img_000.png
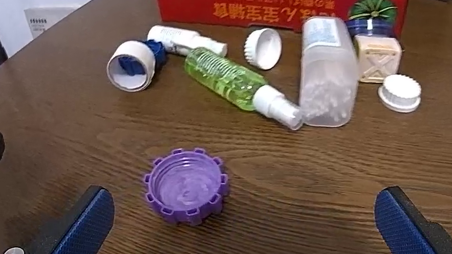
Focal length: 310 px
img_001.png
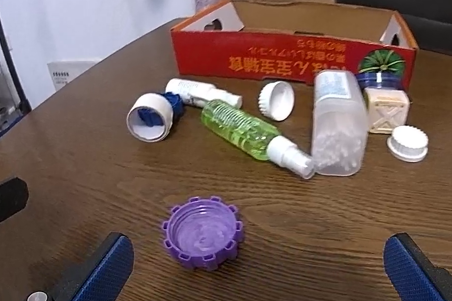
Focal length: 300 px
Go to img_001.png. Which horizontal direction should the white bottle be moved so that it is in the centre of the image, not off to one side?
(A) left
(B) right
A

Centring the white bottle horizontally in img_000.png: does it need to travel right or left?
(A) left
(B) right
A

